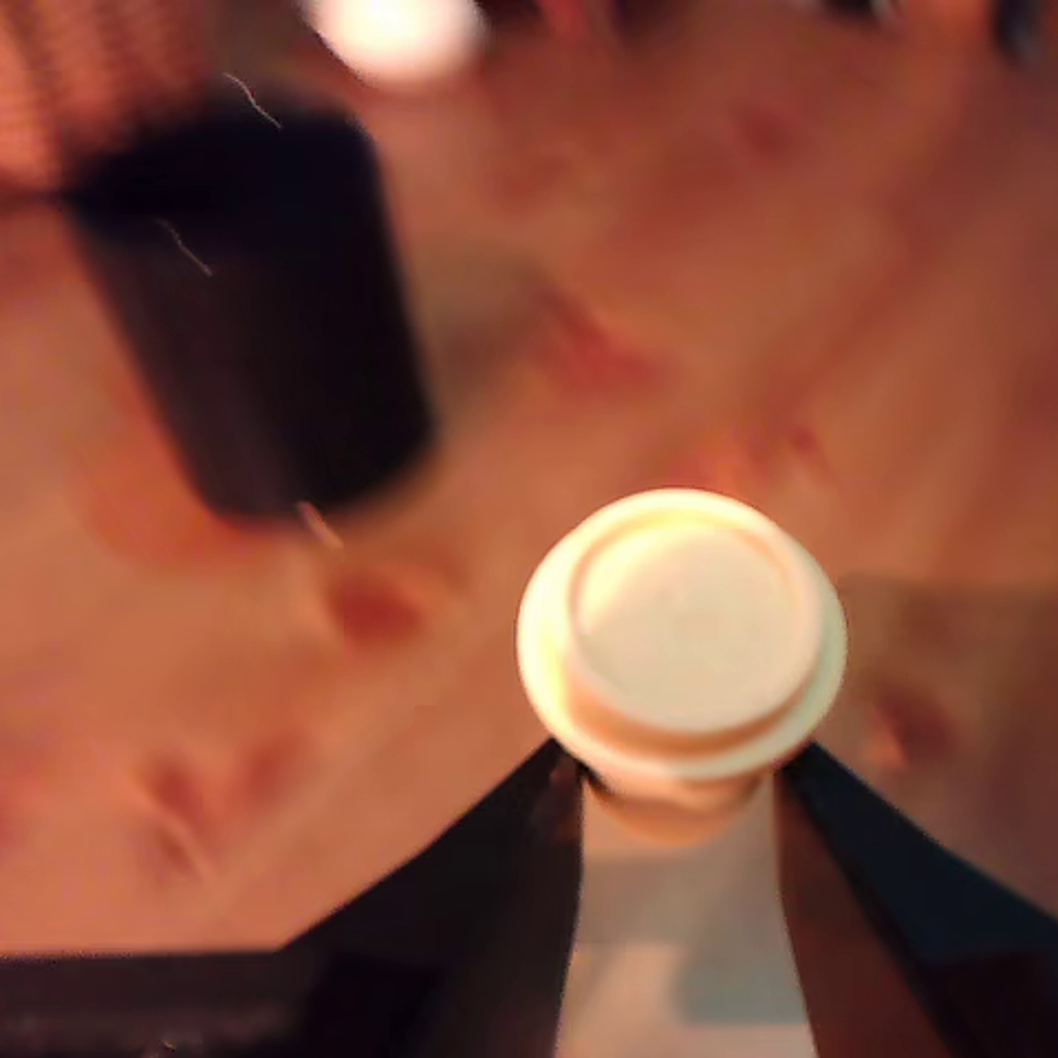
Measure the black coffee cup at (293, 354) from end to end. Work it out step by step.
Physical size ≈ 11.8 cm
Edges: (191, 119), (356, 499)
Size in the image = √((356 - 191)² + (499 - 119)²) = 414 px
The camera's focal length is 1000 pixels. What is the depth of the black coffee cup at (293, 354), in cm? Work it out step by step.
Distance = focal length · physical size / size in the image = 1000 · 11.8 / 414 = 28.5 cm
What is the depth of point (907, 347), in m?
0.373
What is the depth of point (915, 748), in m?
0.257
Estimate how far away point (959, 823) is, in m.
0.244
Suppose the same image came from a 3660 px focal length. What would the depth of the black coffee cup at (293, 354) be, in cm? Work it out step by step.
Distance = focal length · physical size / size in the image = 3660 · 11.8 / 414 = 104.3 cm
